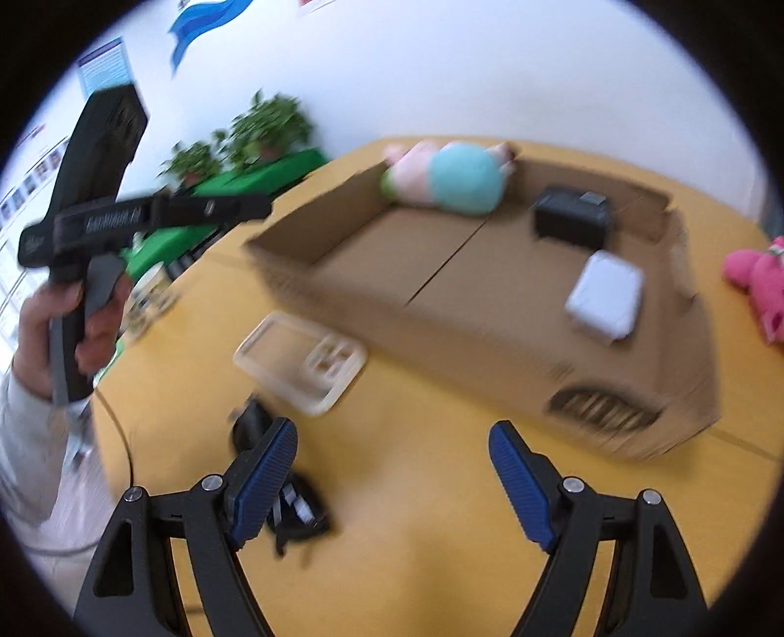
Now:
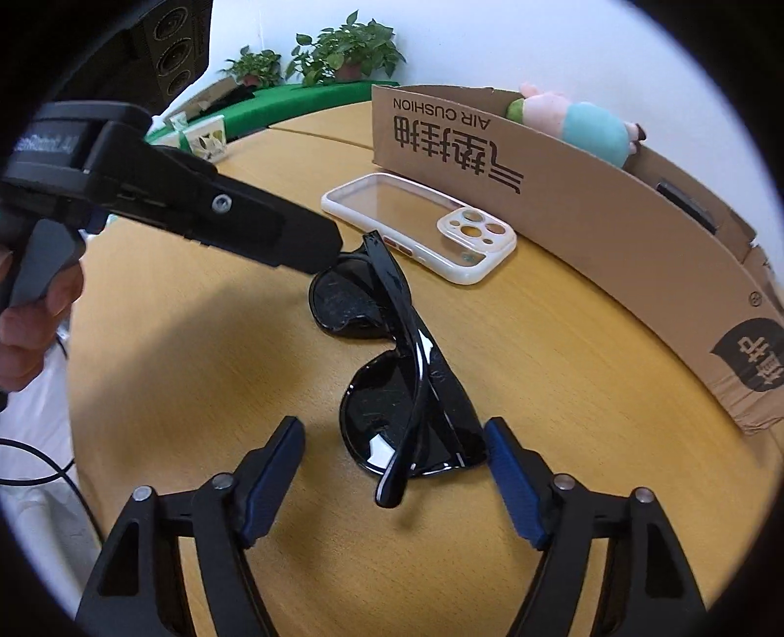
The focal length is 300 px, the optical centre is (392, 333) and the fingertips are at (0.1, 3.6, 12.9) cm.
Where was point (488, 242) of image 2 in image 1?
[335, 373]
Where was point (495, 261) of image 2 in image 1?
[340, 390]
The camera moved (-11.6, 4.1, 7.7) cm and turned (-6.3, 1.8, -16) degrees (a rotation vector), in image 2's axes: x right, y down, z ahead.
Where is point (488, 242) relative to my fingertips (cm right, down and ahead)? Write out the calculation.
Same point in image 1: (335, 373)
Lens distortion: small
Without the rotation = (335, 373) rotated by (6.3, -1.8, 16) degrees = (321, 322)
Parallax in x = 321 - 488 = -167 px
Pixels from centre = 321 - 392 = -71 px
Depth = (focal length · move right - pixels from centre · move ahead) / parallax = (300 · (-11.6) - (-71) · 7.7) / (-167) = (-3480 - (-546.7)) / (-167) = -2933.3 / (-167) = 17.6 cm
Right of the camera ≈ 6.0 cm
Down from the camera ≈ -5.7 cm
From the fingertips = (right, down, depth) - fingertips = (6.0, -5.7, 17.6) - (0.1, 3.6, 12.9) = (5.9, -9.3, 4.7) cm
Between the fingers? no
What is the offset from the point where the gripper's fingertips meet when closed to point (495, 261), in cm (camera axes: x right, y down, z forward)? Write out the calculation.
Same point in image 1: (340, 390)
Lens distortion: small
Without the rotation = (340, 390) rotated by (6.3, -1.8, 16) degrees = (322, 339)
Parallax in x = 322 - 495 = -173 px
Pixels from centre = 322 - 392 = -70 px
Depth = (focal length · move right - pixels from centre · move ahead) / parallax = (300 · (-11.6) - (-70) · 7.7) / (-173) = (-3480 - (-539)) / (-173) = -2941 / (-173) = 17.0 cm
Right of the camera ≈ 6.2 cm
Down from the camera ≈ -4.3 cm
From the fingertips = (right, down, depth) - fingertips = (6.2, -4.3, 17.0) - (0.1, 3.6, 12.9) = (6.1, -7.9, 4.1) cm
Between the fingers? no
